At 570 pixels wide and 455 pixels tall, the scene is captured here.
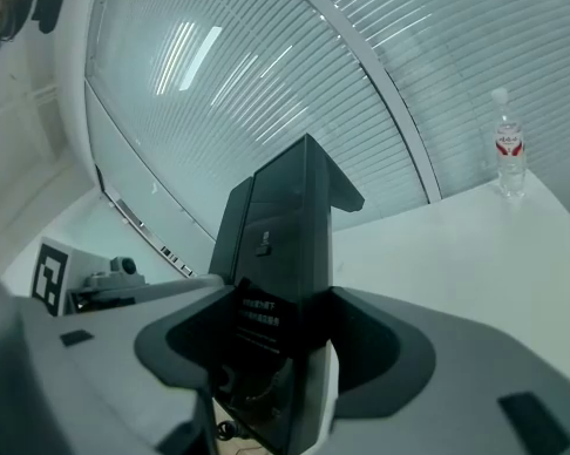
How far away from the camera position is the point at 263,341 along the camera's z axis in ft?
0.350

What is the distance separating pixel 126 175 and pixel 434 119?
1.808 m

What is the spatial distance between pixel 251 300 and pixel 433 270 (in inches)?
14.64

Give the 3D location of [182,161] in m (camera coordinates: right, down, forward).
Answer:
(-0.475, -0.294, 0.710)

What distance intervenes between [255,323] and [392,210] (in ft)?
1.739

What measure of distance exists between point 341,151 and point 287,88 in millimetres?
223

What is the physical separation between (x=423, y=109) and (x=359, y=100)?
153mm

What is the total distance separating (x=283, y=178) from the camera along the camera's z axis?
0.419ft

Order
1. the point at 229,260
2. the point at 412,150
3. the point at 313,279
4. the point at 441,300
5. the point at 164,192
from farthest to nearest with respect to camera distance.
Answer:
the point at 164,192, the point at 412,150, the point at 441,300, the point at 229,260, the point at 313,279

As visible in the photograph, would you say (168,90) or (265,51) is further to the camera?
(168,90)

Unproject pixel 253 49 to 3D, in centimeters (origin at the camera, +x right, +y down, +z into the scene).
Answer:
(-8.3, -45.1, 31.8)

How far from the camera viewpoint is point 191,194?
85.3cm

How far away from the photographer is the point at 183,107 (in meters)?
0.509

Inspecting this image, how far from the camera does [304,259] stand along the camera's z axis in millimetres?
105

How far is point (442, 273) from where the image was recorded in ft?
0.912

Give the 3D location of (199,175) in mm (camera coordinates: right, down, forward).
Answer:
(-386, -229, 730)

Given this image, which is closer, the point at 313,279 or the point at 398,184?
the point at 313,279

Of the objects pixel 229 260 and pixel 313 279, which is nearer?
pixel 313 279

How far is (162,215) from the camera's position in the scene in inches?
48.02

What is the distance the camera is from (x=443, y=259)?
0.958 feet

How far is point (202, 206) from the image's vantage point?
35.20 inches

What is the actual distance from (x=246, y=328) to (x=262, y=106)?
518 millimetres

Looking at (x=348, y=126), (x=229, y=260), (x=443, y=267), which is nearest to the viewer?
(x=229, y=260)
